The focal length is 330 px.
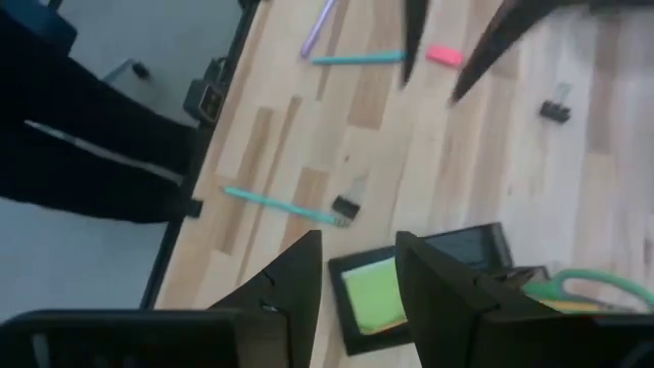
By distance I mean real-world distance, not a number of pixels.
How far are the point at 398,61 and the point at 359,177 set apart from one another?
18.2 cm

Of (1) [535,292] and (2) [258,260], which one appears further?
(2) [258,260]

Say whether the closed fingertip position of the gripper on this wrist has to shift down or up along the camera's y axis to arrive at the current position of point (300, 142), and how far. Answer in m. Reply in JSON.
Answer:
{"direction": "up", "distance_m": 0.080}

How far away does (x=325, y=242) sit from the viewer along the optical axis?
433 millimetres

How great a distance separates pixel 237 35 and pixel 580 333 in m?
0.570

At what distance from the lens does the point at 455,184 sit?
43.4cm

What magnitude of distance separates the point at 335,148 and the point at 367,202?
0.286 feet

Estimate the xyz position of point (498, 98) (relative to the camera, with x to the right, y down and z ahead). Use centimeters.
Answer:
(23.4, -12.1, 45.4)

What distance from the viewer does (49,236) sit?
53.60 inches

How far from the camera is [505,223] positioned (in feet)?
1.369

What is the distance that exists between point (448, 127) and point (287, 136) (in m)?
0.222

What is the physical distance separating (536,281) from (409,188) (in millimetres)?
179

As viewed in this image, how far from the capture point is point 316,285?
89 millimetres

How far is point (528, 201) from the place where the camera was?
16.53 inches

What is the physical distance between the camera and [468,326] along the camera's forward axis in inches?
2.44

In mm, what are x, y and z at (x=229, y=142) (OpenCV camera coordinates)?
(-142, -63, 477)

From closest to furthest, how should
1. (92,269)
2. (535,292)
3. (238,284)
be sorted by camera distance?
1. (535,292)
2. (238,284)
3. (92,269)

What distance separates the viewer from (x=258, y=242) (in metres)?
0.441

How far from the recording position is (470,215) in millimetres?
423

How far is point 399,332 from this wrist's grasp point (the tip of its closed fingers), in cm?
32.9

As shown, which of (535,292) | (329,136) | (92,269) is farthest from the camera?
(92,269)

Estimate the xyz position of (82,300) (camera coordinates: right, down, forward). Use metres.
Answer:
(-0.959, 0.443, 1.282)

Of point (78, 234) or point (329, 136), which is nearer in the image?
point (329, 136)

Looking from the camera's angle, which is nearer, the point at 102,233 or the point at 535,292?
the point at 535,292

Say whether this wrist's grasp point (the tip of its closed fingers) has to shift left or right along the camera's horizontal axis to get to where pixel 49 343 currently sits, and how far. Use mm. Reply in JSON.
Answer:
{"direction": "left", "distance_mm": 41}

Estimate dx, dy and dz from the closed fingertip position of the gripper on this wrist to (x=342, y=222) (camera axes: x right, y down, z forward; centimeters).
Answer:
(0.9, 2.9, 32.6)

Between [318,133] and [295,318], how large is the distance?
0.416 meters
